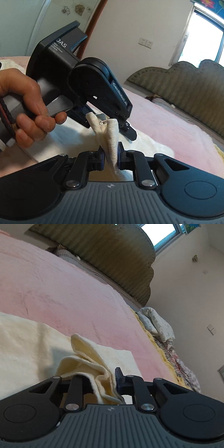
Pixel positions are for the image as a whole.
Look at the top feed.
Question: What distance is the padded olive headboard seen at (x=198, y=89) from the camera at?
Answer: About 125.4 centimeters.

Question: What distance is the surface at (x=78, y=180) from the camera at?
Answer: About 5.7 centimeters.

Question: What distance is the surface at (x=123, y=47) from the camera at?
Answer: About 146.9 centimeters.

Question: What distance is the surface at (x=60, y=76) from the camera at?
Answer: About 13.7 centimeters.

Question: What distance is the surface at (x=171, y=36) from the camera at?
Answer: About 125.9 centimeters.

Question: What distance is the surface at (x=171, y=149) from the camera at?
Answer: About 35.9 centimeters.

